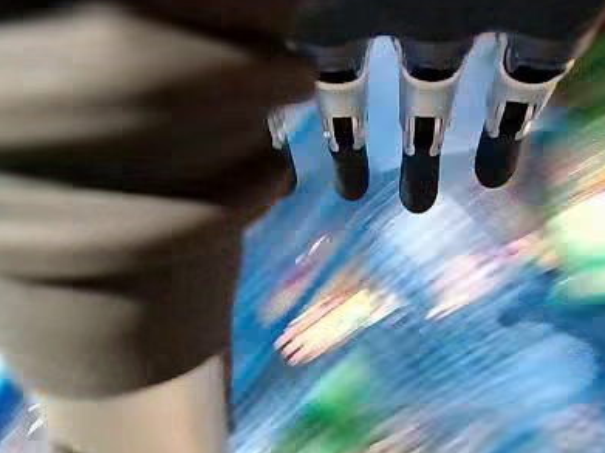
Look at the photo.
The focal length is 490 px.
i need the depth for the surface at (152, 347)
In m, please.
Maybe 0.064 m.

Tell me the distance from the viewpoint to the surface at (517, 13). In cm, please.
Looks like 8.2 cm.

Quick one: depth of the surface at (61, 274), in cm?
Its depth is about 5.6 cm.

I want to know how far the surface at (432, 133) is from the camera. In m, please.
Close to 0.162 m.

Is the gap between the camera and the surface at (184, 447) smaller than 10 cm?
Yep

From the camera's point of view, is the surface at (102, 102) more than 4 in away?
Nope

